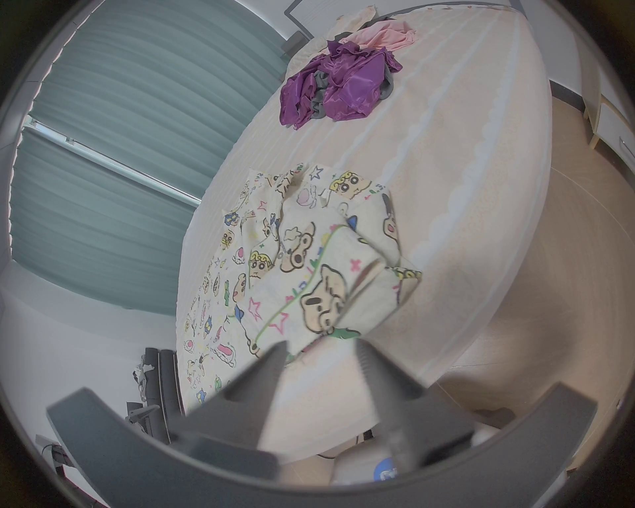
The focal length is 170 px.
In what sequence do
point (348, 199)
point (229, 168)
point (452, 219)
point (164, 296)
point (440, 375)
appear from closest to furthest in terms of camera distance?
point (440, 375) < point (452, 219) < point (348, 199) < point (229, 168) < point (164, 296)

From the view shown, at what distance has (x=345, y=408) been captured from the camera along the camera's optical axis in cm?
11.5

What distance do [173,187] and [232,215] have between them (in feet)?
4.612

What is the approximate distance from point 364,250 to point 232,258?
0.993 ft

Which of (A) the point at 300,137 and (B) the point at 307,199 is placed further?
(A) the point at 300,137

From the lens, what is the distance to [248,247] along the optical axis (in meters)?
0.263

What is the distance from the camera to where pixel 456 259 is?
100 millimetres

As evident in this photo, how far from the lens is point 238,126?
1.222 metres

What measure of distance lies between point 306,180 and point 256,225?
0.405 feet

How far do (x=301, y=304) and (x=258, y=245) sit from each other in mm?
153

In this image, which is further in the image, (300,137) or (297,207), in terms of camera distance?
(300,137)

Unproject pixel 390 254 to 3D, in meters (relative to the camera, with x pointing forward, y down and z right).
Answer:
(0.112, 0.000, 0.050)

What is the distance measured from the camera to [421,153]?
0.136 metres

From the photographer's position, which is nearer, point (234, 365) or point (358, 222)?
point (358, 222)

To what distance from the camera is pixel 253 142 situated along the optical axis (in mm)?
596

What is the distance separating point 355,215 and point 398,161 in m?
0.087

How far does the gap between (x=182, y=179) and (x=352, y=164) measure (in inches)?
66.09

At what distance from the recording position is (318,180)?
219 mm

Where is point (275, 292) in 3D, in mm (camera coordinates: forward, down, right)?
(147, 34, -37)

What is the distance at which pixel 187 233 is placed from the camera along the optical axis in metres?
1.131

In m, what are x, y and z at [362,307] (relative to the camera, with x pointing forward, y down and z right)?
(0.107, 0.035, 0.030)

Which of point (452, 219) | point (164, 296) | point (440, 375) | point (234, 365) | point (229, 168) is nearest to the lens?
point (440, 375)

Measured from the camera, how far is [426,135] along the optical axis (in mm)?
137
